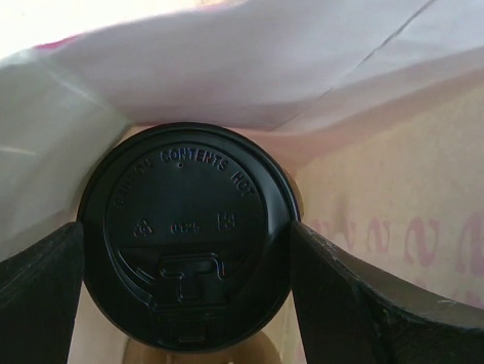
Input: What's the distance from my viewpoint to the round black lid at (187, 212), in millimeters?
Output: 142 mm
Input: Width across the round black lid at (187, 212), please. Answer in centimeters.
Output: 7.2 cm
